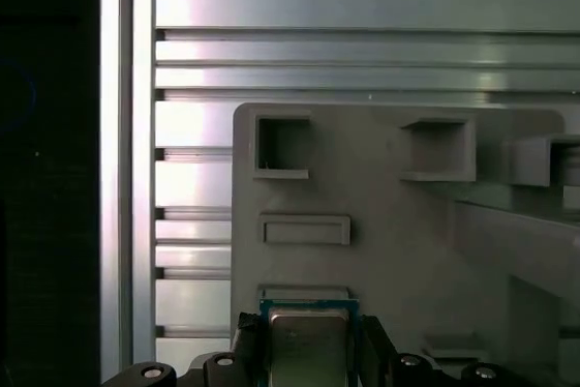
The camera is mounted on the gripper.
[INFO] true length of the shallow rectangular pocket: 5.6 centimeters.
[INFO] closer to viewer the shallow rectangular pocket vs the cpu: The cpu.
[INFO] the shallow rectangular pocket at (304, 230) distance from the grey fixture plate at (389, 216): 5.7 centimeters.
[INFO] grip width for the shallow rectangular pocket: 1.8 centimeters.
